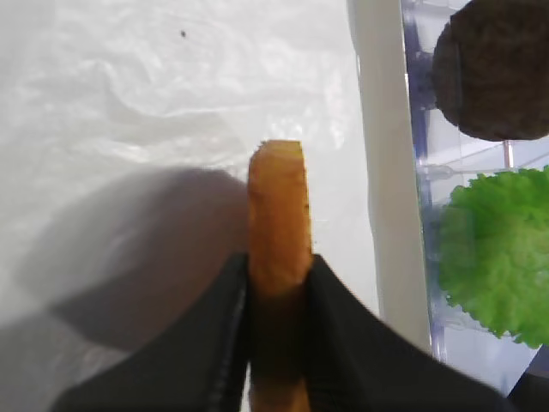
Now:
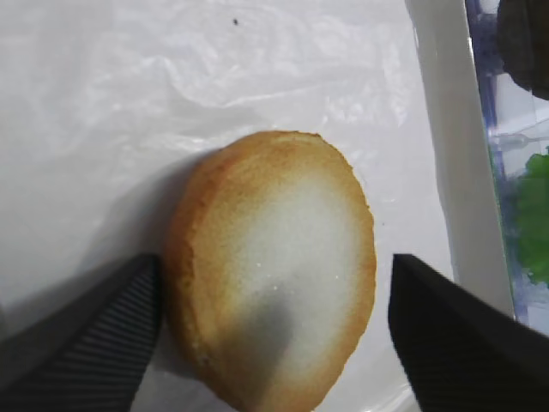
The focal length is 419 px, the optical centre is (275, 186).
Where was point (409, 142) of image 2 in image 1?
[345, 166]
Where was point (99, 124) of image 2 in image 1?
[27, 123]
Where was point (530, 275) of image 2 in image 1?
[448, 298]
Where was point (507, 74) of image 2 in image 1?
[439, 109]
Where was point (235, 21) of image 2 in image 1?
[183, 33]
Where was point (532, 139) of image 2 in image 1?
[456, 172]
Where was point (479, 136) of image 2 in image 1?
[409, 165]
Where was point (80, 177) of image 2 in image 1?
[1, 176]
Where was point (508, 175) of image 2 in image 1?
[434, 203]
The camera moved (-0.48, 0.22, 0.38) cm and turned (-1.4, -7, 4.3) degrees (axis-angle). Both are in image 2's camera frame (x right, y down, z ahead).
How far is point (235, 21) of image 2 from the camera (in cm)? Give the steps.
In image 1: (183, 33)
Lens distortion: small
Without the rotation = (183, 33) rotated by (1.4, 7, -4.3) degrees = (224, 30)
Disparity in x = 224 - 235 = -11 px
Pixels from centre = 224 - 275 = -51 px
Depth = (focal length × move right - pixels from centre × move ahead) / disparity = (419 × (-0.48) - (-51) × 0.38) / (-11) = (-201.12 - (-19.38)) / (-11) = -181.74 / (-11) = 16.5 cm
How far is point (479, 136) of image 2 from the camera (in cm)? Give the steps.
In image 1: (409, 165)
Lens distortion: small
Without the rotation = (409, 165) rotated by (1.4, 7, -4.3) degrees = (466, 141)
Disparity in x = 466 - 479 = -13 px
Pixels from centre = 466 - 275 = 191 px
Depth = (focal length × move right - pixels from centre × move ahead) / disparity = (419 × (-0.48) - 191 × 0.38) / (-13) = (-201.12 - 72.58) / (-13) = -273.7 / (-13) = 21.1 cm
